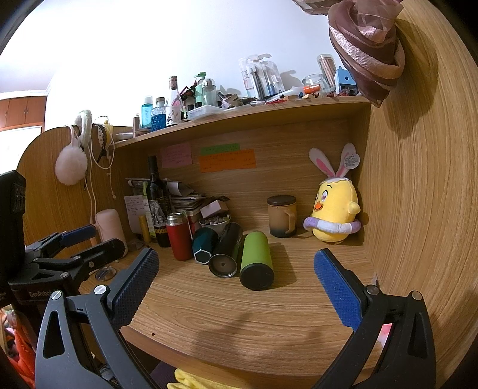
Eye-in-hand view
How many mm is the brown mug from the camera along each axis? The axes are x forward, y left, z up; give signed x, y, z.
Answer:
[518, -138, -23]
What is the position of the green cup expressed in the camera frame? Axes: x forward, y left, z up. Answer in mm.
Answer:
[326, -40, -145]
